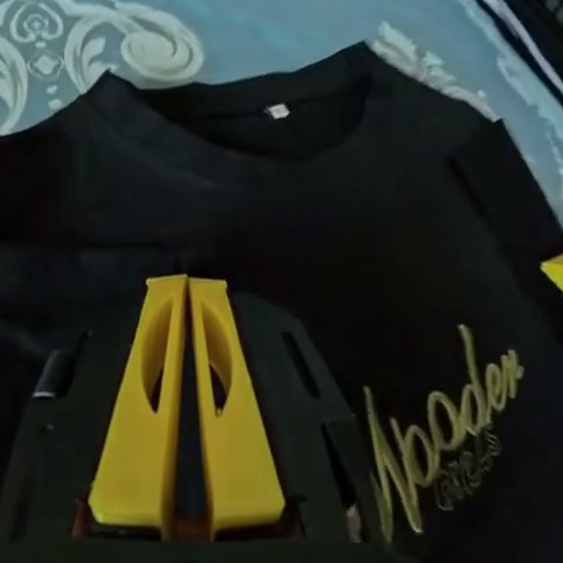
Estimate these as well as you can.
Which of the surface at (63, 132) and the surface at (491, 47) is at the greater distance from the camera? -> The surface at (491, 47)
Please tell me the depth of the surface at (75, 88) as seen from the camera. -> ~0.253 m
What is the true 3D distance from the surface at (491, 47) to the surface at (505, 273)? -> ~0.599 m
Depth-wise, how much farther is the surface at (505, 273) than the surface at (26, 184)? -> ~0.184 m
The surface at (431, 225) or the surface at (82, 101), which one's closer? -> The surface at (82, 101)
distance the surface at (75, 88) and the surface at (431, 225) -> ~0.330 m
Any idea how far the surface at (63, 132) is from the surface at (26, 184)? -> ~0.050 m
